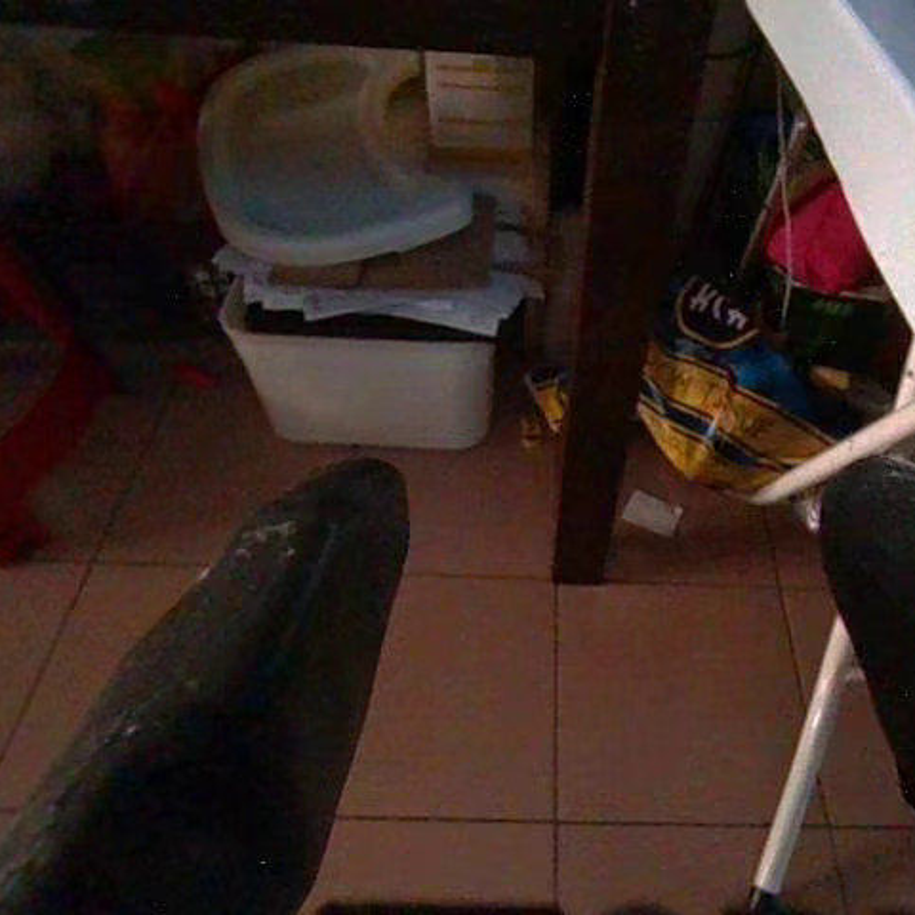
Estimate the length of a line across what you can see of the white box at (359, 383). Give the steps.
Actual span ≈ 30.4 cm
Endpoints: (239, 355), (488, 413)
Apparent span = √((488 − 239)² + (413 − 355)²) = 256 px
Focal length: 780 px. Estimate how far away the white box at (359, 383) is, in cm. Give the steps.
Distance from the camera = focal length × actual span / apparent span = 780 × 30.4 / 256 = 92.6 cm
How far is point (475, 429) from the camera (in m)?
1.014
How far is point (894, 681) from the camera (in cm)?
8.0
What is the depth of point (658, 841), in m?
0.761
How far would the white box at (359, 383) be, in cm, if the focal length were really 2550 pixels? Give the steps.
Distance from the camera = focal length × actual span / apparent span = 2550 × 30.4 / 256 = 302.8 cm
